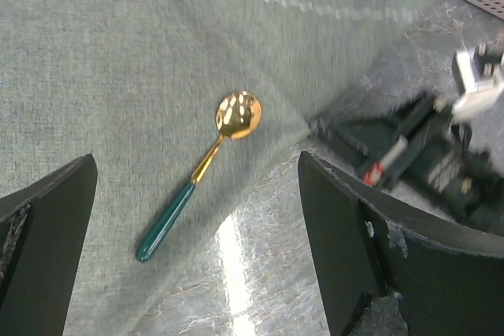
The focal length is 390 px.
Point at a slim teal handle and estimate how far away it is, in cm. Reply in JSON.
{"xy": [158, 233], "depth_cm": 35.7}
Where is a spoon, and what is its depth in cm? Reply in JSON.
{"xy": [238, 116], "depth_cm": 39.2}
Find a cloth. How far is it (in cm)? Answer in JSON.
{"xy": [109, 58], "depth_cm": 36.6}
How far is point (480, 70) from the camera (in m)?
0.328
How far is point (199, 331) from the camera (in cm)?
36.8
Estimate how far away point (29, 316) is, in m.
0.093
